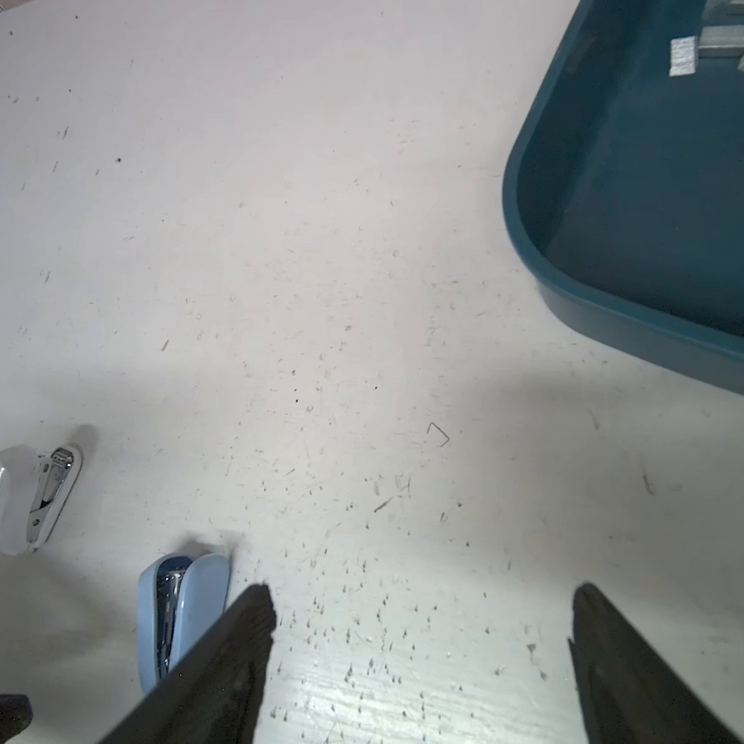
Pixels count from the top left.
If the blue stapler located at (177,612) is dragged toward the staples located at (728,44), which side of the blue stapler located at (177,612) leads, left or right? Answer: right
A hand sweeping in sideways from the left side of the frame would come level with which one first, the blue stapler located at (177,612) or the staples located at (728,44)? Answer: the blue stapler
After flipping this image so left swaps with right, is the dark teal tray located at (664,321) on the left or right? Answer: left
